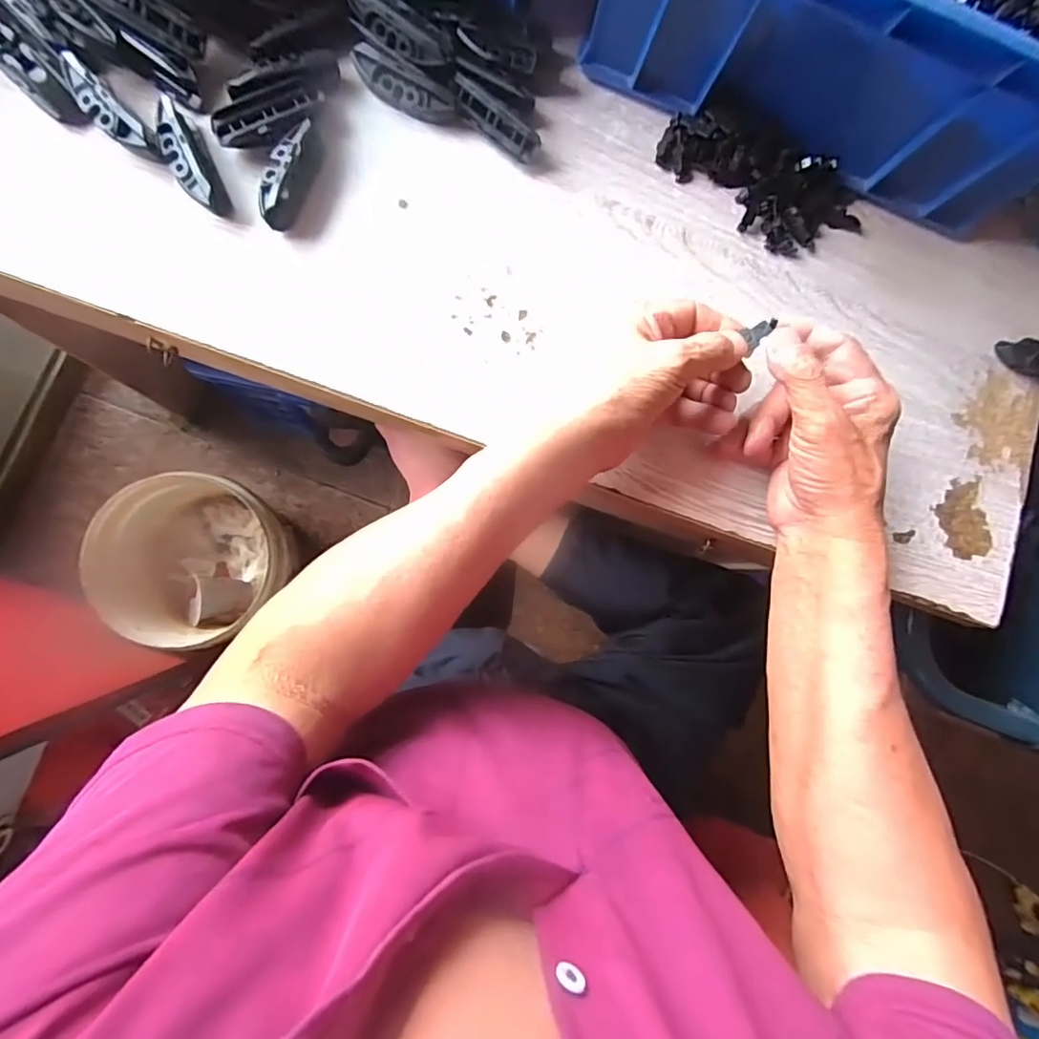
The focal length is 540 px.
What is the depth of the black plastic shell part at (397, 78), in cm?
35.6
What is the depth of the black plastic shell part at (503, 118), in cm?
36.2
